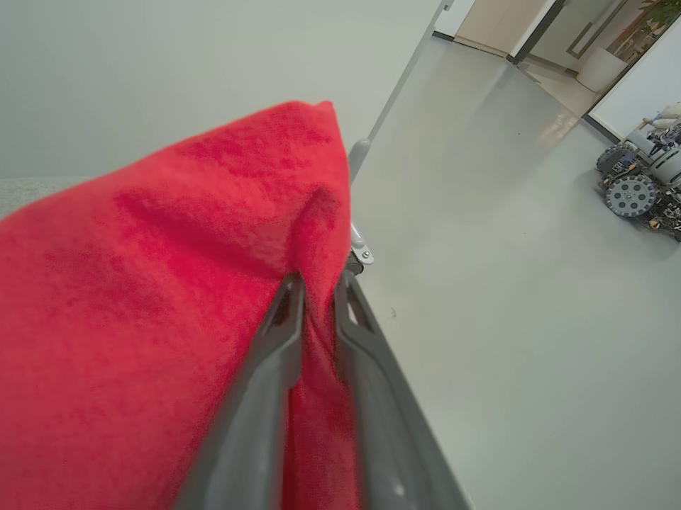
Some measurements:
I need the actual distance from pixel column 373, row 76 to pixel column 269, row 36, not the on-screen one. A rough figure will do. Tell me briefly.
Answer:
roughly 9 in
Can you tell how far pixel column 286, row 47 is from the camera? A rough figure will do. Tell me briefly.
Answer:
Somewhere near 20 in.
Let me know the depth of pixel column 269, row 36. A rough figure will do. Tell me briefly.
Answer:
About 19 in.
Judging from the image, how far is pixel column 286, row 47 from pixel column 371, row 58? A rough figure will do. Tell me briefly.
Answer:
Looks like 7 in.
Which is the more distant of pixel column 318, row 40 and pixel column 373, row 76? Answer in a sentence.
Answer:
Pixel column 373, row 76 is more distant.
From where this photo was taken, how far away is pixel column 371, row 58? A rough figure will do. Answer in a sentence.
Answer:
Its depth is about 24 in.
